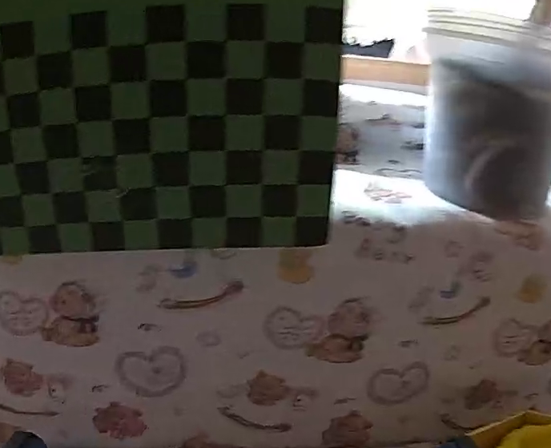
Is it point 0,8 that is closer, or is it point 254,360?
point 0,8

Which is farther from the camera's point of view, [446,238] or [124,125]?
[446,238]

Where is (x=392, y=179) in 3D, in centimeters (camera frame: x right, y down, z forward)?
(6.8, -2.7, 28.1)

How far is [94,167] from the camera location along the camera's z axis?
0.563 ft

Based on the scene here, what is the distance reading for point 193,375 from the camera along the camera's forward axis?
0.241m

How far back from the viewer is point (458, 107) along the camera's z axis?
0.790 feet

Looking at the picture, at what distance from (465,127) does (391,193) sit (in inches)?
2.12

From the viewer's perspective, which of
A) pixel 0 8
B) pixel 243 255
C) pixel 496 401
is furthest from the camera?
pixel 496 401

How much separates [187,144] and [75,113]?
0.137ft

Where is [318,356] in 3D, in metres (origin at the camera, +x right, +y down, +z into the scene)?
(0.022, 0.066, 0.243)

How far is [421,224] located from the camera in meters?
0.226

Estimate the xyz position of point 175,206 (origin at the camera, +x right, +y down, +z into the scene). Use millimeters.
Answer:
(-37, -7, 182)

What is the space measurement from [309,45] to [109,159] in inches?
3.22

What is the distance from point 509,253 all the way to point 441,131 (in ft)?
0.243

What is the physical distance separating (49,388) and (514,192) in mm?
270

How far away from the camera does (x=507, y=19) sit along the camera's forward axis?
0.204m

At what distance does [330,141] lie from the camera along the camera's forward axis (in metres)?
0.180

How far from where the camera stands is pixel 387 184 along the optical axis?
0.269m

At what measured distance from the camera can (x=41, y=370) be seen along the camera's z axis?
0.227 metres

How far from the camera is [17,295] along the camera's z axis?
0.209 metres

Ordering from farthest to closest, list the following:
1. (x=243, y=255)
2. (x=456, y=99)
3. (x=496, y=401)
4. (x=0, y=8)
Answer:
(x=496, y=401) > (x=456, y=99) > (x=243, y=255) > (x=0, y=8)

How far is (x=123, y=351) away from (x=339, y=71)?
0.540ft

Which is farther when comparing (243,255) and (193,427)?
(193,427)
